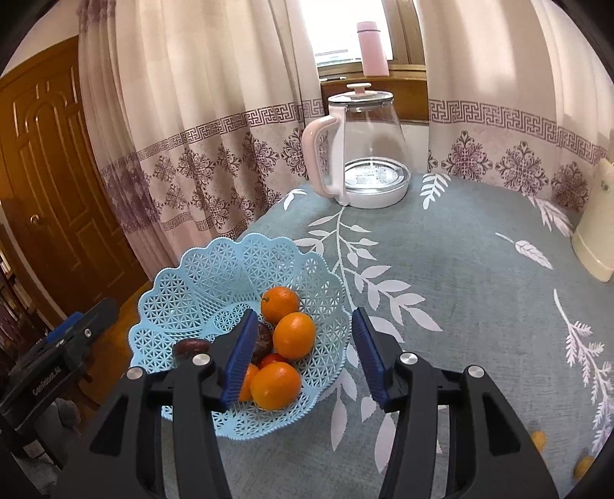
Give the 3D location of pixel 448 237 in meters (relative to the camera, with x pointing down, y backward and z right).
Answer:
(-0.023, -0.294, 0.206)

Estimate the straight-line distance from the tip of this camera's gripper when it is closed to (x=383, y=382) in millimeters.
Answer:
68

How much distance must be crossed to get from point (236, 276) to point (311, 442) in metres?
0.200

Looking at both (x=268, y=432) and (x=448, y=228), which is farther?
(x=448, y=228)

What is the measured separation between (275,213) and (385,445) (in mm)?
372

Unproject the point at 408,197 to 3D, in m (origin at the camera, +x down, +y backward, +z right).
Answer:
(-0.102, -0.393, 0.189)

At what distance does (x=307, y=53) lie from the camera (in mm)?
427

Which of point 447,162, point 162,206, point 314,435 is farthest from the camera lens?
point 162,206

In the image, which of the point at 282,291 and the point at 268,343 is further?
the point at 282,291

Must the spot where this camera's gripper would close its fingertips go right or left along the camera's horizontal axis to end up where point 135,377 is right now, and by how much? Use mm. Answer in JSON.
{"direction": "left", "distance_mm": 60}

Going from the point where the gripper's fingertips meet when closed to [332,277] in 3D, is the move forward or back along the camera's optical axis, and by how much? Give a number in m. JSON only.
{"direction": "forward", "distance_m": 0.088}

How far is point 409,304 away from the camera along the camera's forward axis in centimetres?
23.3

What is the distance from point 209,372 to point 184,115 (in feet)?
2.578

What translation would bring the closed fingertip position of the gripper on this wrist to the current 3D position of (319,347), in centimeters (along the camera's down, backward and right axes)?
(4.8, -7.1, 1.2)

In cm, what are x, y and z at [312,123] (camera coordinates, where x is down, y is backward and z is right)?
(-18.8, -30.6, 1.1)

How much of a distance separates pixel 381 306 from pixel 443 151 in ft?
1.280

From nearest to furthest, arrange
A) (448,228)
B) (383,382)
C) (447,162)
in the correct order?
(383,382) → (448,228) → (447,162)

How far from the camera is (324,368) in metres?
0.172

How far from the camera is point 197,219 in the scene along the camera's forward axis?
0.985 meters

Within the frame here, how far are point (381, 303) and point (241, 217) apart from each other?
744mm

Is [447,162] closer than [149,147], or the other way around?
[447,162]

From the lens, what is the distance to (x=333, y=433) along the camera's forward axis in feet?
0.494

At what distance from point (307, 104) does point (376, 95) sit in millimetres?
279

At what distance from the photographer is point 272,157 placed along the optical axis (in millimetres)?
622

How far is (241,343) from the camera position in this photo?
0.089 meters

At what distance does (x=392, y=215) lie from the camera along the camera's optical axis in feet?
1.186

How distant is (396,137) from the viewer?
349mm
